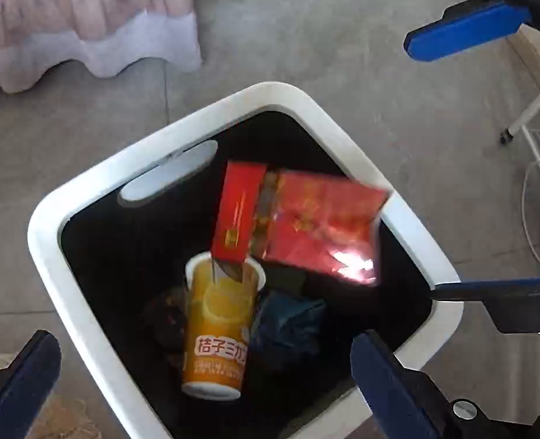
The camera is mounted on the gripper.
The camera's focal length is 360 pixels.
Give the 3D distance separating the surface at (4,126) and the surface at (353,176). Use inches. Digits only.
24.4
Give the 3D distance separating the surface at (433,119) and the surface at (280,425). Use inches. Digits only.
26.4
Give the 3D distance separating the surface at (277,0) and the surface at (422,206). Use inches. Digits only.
22.6
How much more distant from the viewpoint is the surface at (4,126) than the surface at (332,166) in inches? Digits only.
11.0
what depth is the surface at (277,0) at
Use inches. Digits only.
29.6
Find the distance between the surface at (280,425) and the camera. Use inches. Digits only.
6.7
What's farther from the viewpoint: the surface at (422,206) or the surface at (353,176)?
surface at (422,206)
